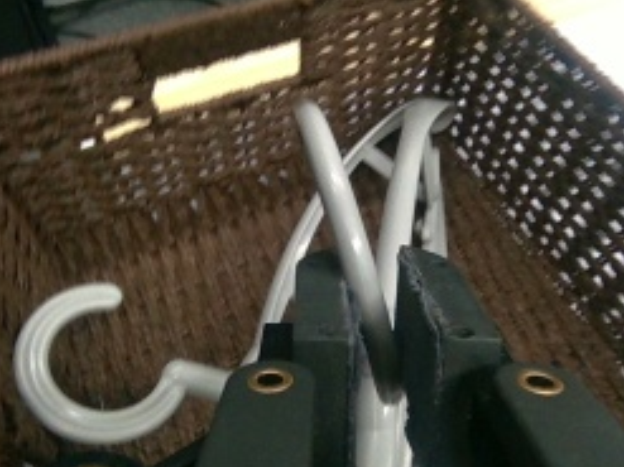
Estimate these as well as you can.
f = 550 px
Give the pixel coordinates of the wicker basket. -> [597, 195]
